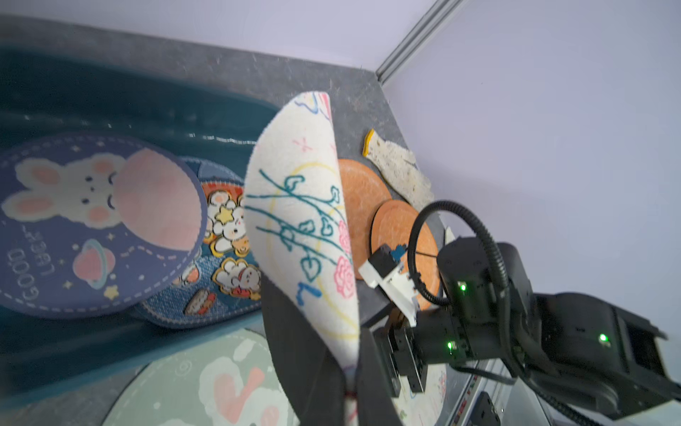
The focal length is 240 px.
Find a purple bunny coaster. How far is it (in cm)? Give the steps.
Location: (103, 206)
Edges: (103, 133), (103, 314)
Span in pixels = 314 - 133 = 181 px
True span ≈ 17.5 cm
Depth = focal length * true span / span in pixels = 240 * 17.5 / 181 = 23.2 cm
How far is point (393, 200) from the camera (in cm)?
50.8
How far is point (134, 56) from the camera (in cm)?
30.9
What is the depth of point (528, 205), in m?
0.527
